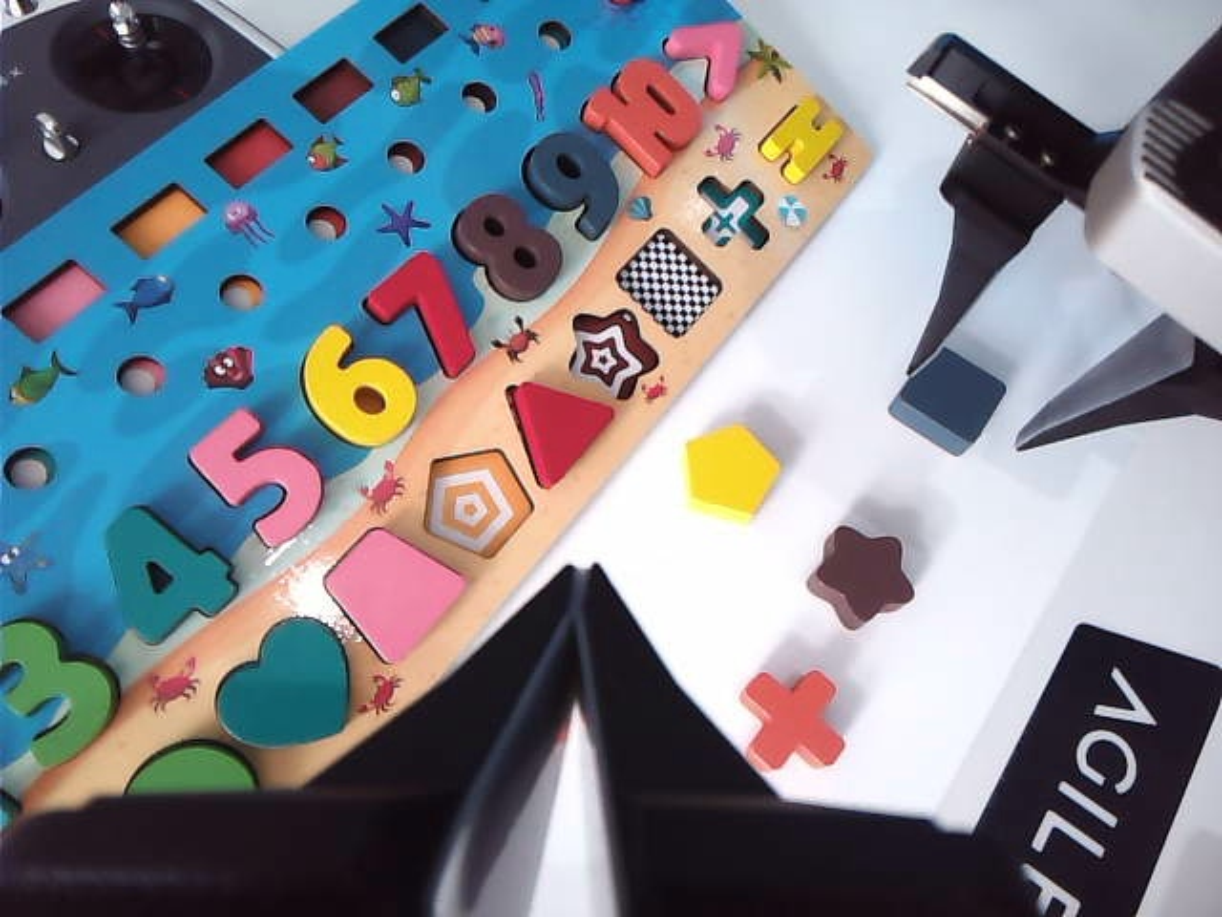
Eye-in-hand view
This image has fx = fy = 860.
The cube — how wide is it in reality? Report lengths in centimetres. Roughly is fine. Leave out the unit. 3
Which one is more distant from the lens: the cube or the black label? cube
